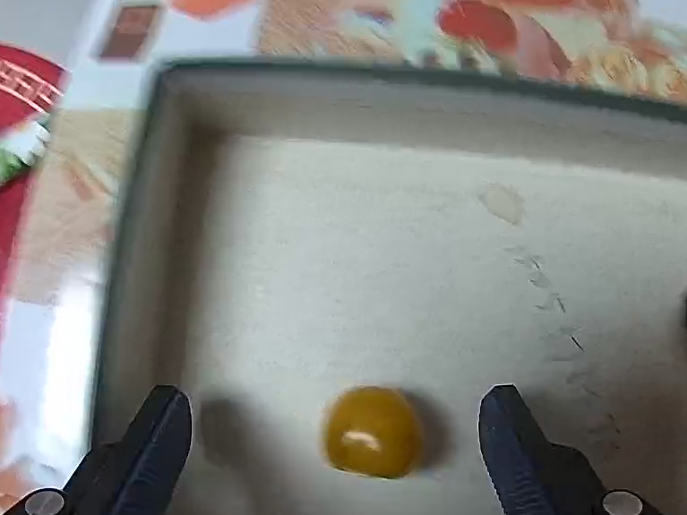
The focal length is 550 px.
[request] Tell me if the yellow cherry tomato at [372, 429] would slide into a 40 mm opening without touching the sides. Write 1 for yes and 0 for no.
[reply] 1
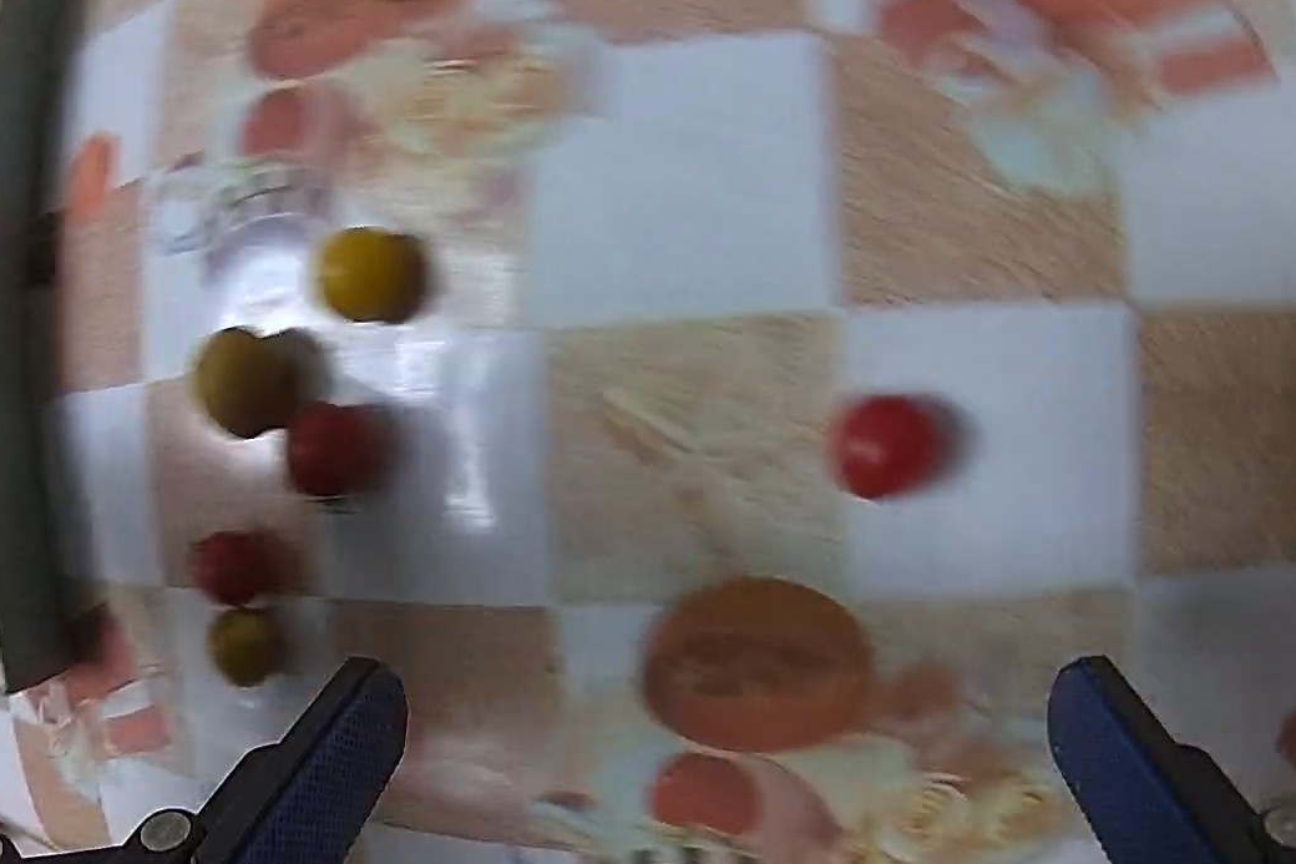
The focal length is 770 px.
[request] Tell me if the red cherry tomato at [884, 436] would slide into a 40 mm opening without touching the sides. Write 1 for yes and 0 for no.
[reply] 1
